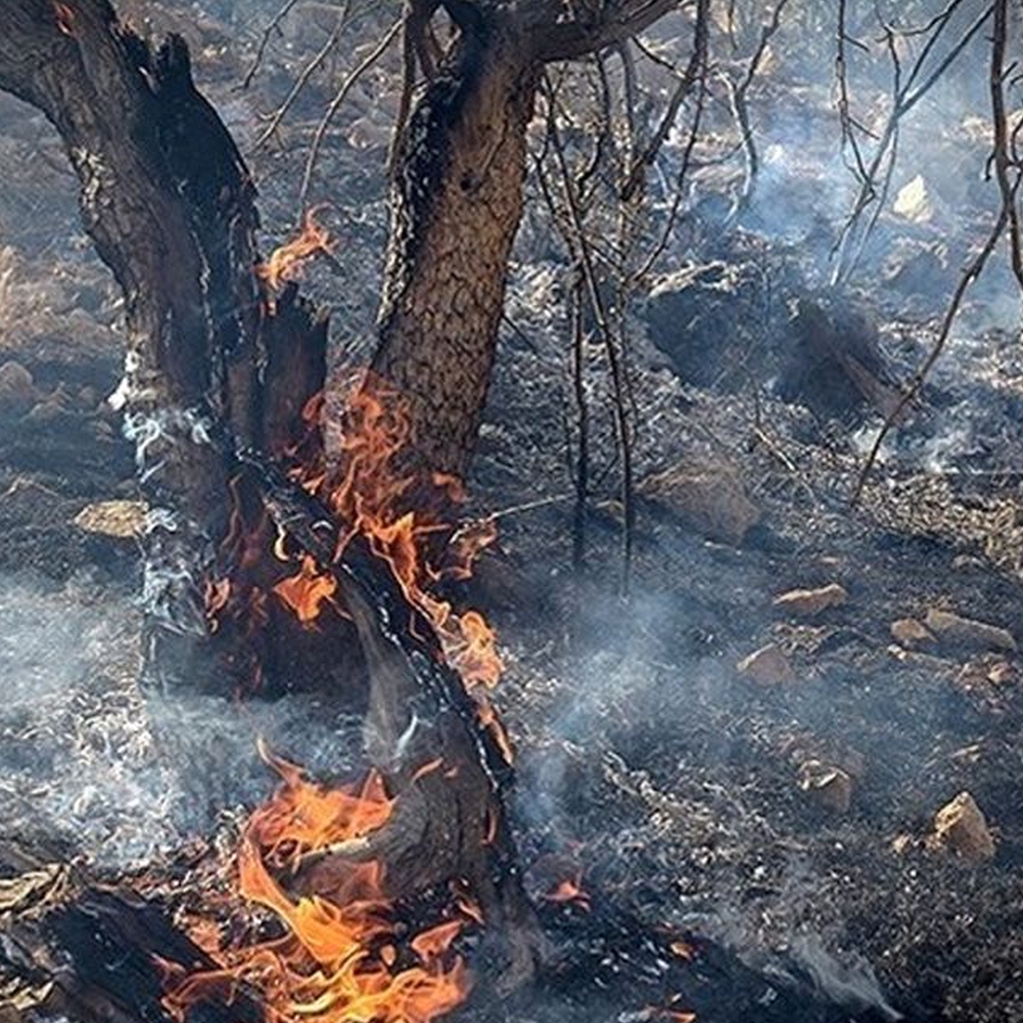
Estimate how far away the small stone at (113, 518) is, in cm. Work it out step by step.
Edges: (71, 522), (145, 519)
Real size ≈ 34.6 cm
Size in pixels = √((145 − 71)² + (522 − 519)²) = 74 px
Focal length ≈ 1220 px
Depth = focal length × real size ÷ size in pixels = 1220 × 34.6 ÷ 74 = 570.4 cm
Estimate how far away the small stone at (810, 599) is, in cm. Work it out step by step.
Edges: (775, 607), (847, 594)
Real size ≈ 31.9 cm
Size in pixels = √((847 − 775)² + (607 − 594)²) = 73 px
Depth = focal length × real size ÷ size in pixels = 1220 × 31.9 ÷ 73 = 533.1 cm
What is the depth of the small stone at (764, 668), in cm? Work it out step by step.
Edges: (736, 668), (792, 668)
Real size ≈ 21.9 cm
Size in pixels = 792 − 736 = 56 px
Depth = focal length × real size ÷ size in pixels = 1220 × 21.9 ÷ 56 = 477.1 cm
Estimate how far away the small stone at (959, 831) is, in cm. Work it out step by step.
Edges: (966, 791), (966, 861)
Real size ≈ 21.8 cm
Size in pixels = 861 − 791 = 70 px
Depth = focal length × real size ÷ size in pixels = 1220 × 21.8 ÷ 70 = 379.9 cm
